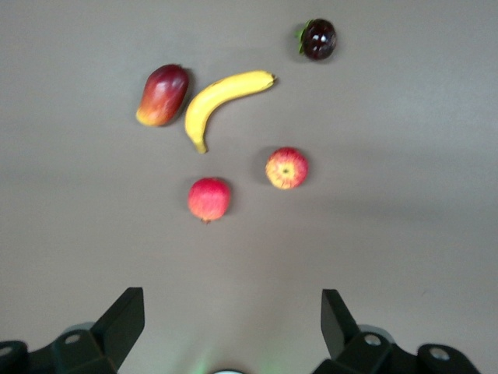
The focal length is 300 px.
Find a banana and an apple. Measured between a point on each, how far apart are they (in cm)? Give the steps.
Banana: pixel (241, 85), depth ~ 51.2 cm
Apple: pixel (285, 169), depth ~ 51.6 cm
Offset across the image ~ 16.2 cm
Depth offset = 51.6 - 51.2 = 0.4 cm
Straight-line distance = sqrt(offset across the image**2 + depth offset**2) = sqrt(16.2**2 + 0.4**2) = 16.2 cm
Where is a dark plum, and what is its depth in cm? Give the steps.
Position in the image: (317, 37)
Edges: (300, 42), (336, 36)
Size in the image = sqrt((336 - 300)**2 + (42 - 36)**2) = 36 px
True size ~ 5.7 cm
Depth = focal length * true size / size in the image = 300 * 5.7 / 36 = 47.5 cm
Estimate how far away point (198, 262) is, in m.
0.644
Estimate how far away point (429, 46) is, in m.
0.509
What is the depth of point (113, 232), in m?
0.639
